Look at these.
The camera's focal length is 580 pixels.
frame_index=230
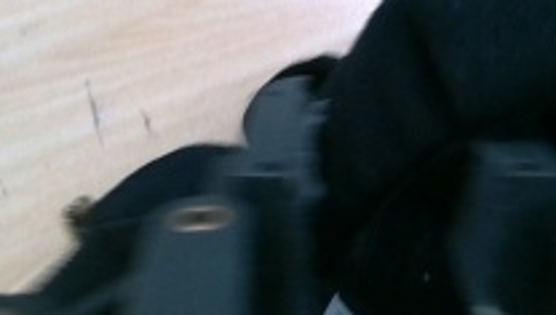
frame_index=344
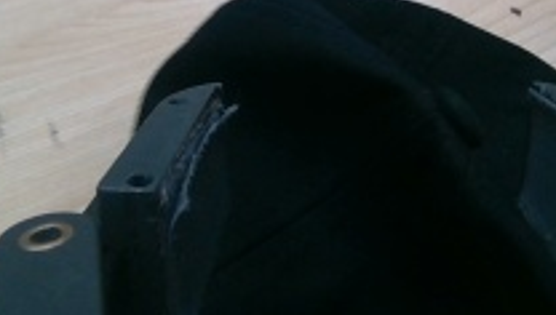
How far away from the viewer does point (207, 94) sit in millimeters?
97 millimeters.

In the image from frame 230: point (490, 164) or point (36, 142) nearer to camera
Point (490, 164).

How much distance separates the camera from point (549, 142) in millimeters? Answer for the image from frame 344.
93 millimeters.

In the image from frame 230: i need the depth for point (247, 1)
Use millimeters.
298 millimeters.

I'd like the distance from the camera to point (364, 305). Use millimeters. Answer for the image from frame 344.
186 millimeters.

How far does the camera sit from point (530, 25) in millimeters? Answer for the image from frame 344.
276 millimeters.

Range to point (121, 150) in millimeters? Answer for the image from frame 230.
253 millimeters.

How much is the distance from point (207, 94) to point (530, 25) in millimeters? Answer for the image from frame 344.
232 millimeters.

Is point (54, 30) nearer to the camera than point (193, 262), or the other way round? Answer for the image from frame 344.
Point (193, 262).

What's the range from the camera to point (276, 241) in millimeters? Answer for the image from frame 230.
81 millimeters.

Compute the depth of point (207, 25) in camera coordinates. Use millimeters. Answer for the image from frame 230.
291 millimeters.

